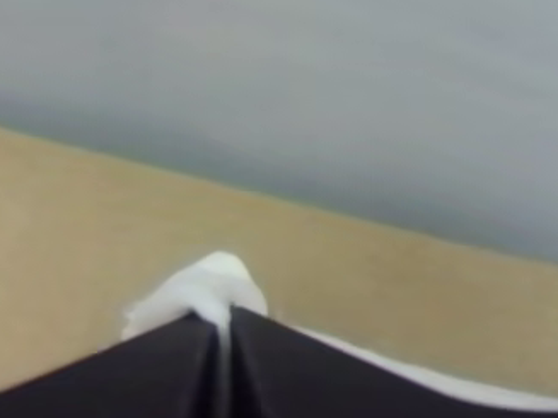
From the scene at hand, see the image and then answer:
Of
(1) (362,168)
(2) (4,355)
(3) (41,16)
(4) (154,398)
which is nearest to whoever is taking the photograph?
(4) (154,398)

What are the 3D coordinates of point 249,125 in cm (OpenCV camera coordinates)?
(-1.5, -4.4, 30.5)

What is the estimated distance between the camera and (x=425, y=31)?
0.266 metres

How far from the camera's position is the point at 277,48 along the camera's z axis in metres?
0.272

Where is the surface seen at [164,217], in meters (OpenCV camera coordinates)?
(-0.055, 0.004, 0.280)

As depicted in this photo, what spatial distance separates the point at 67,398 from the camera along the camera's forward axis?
0.056m

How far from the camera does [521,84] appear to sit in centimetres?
28.7

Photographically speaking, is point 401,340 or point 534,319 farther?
point 534,319

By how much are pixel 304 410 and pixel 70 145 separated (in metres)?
0.263

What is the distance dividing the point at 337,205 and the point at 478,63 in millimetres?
118

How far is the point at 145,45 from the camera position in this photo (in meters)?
0.269

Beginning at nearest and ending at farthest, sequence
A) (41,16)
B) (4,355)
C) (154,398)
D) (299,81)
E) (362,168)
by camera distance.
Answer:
(154,398) → (4,355) → (41,16) → (299,81) → (362,168)

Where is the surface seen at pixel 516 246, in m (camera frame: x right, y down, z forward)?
(0.162, 0.027, 0.378)

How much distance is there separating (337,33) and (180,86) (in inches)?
3.24

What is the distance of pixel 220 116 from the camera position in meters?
0.300

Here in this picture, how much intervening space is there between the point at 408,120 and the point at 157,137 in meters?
0.134

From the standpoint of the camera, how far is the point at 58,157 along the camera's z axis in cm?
28.2

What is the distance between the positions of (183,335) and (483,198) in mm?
296

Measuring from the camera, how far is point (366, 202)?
34.5cm

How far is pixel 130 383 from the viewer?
64mm

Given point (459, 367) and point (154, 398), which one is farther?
point (459, 367)

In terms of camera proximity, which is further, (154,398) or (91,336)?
(91,336)

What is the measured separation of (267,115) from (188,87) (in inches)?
1.68
